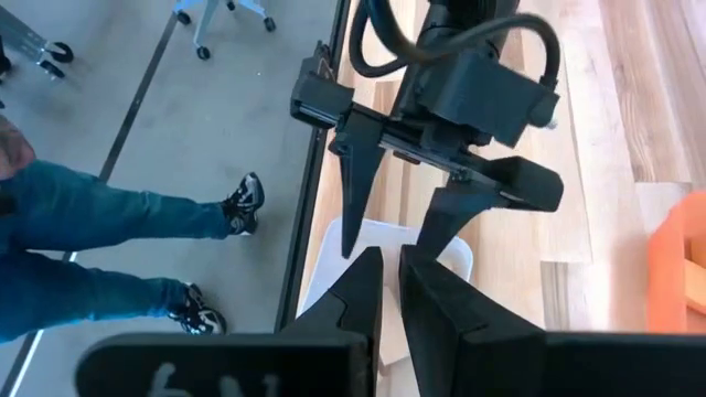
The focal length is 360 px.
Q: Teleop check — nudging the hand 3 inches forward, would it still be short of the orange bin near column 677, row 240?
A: Yes.
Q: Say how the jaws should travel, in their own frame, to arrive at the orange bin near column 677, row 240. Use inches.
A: Right 8.5 inches; down 2.3 inches; forward 5.1 inches.
